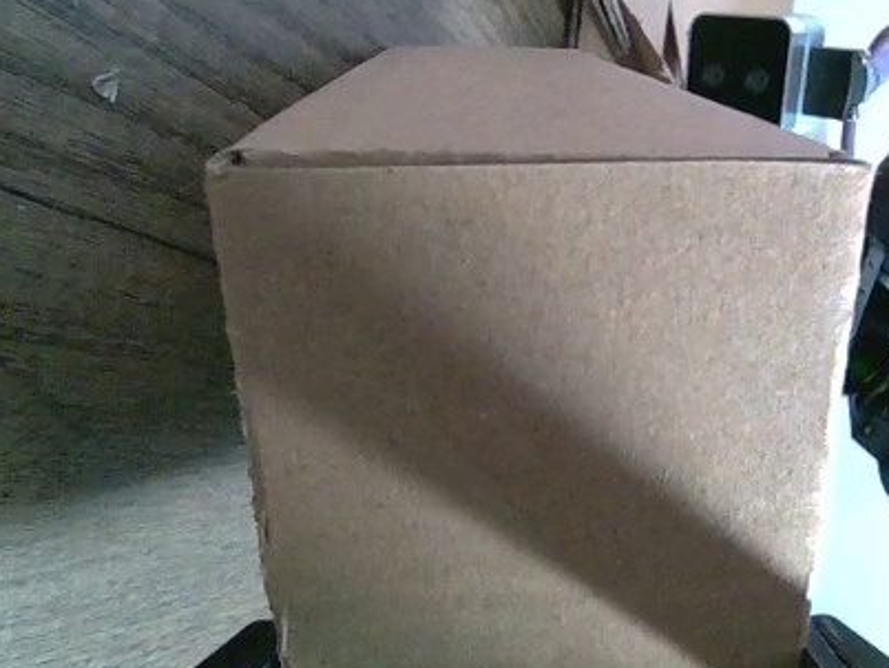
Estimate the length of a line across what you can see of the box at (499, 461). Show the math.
Physical size ≈ 4.7 cm
Edges: (253, 461), (825, 461)
Size in pixels = 825 - 253 = 572 px
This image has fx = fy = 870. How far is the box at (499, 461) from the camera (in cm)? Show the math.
Depth = focal length * physical size / size in pixels = 870 * 4.7 / 572 = 7.1 cm
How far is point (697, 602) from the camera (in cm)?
7.8
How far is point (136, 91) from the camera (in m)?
0.147
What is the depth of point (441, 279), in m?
0.065
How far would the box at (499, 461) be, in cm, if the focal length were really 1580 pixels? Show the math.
Depth = focal length * physical size / size in pixels = 1580 * 4.7 / 572 = 13.0 cm
